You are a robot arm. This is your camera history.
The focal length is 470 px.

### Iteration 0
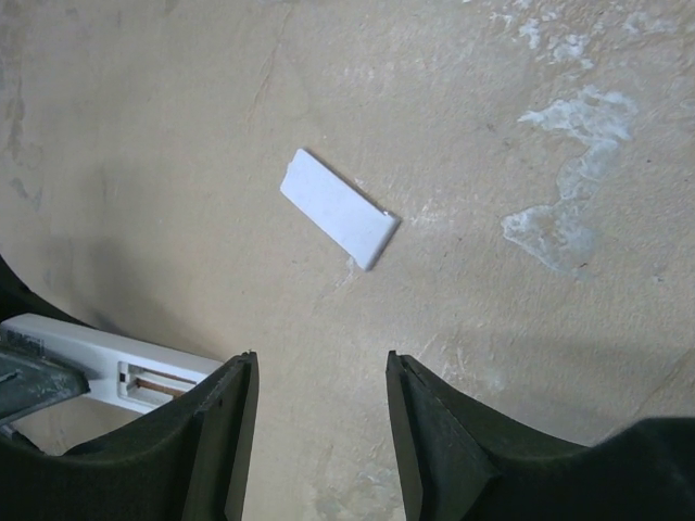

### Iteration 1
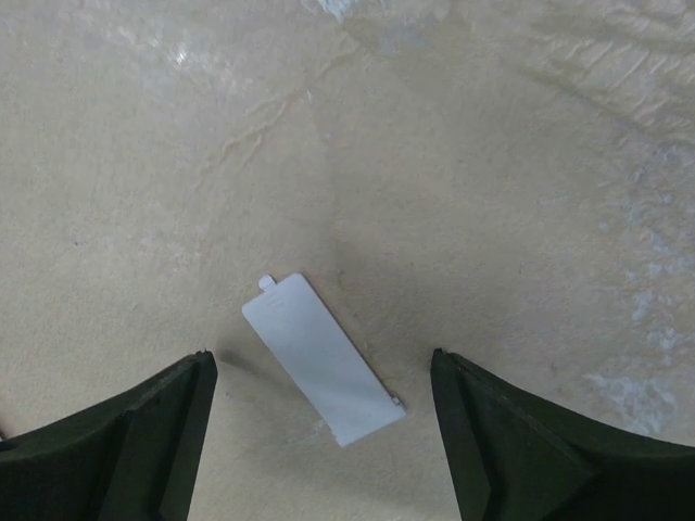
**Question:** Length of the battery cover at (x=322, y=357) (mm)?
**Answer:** Probably 66 mm.

